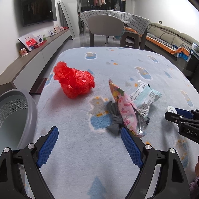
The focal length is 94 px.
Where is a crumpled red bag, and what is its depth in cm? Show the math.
Location: (74, 81)
Edge pixels: (66, 96), (77, 69)
Size in pixels = √((77 − 66)² + (96 − 69)²) = 29 px
Physical size ≈ 6.6 cm
Distance from the camera = focal length × physical size / size in pixels = 94 × 6.6 / 29 = 21.4 cm
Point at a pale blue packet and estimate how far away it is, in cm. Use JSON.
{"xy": [145, 96], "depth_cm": 17.3}
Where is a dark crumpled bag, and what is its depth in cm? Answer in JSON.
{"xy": [113, 121], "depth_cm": 18.2}
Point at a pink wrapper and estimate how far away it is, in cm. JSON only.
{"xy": [126, 108], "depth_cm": 15.7}
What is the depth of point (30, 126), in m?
0.158
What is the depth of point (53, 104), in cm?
21.4
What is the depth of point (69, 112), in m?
0.199
